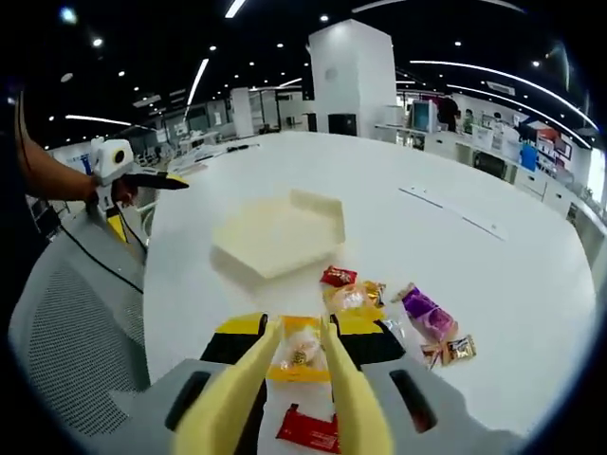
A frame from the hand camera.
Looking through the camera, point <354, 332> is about 3.2 in away.
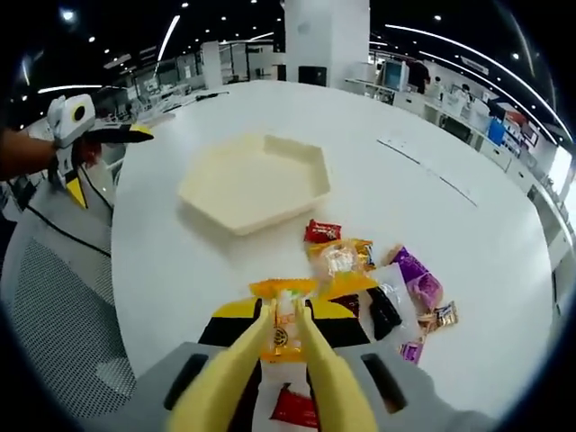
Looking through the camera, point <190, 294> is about 6.3 in away.
